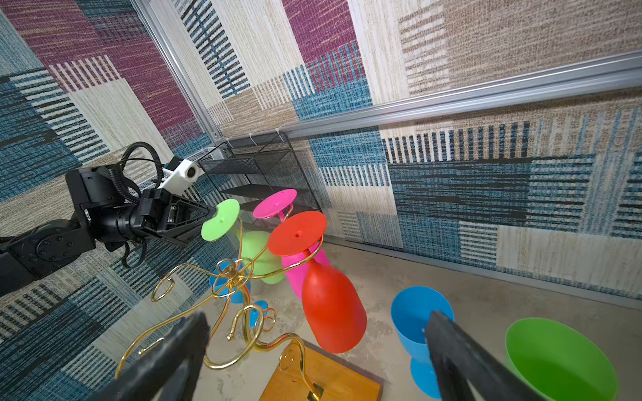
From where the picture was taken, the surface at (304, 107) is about 57.4cm away.
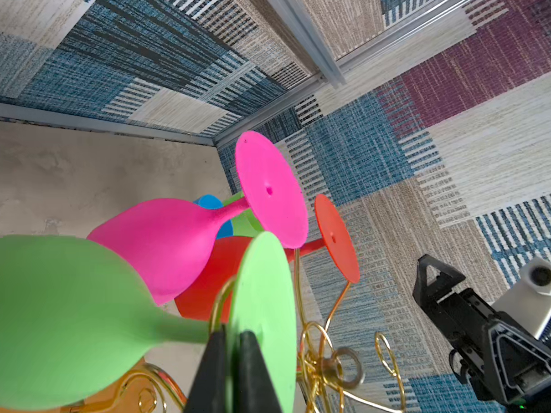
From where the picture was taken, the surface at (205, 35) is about 46.7cm away.
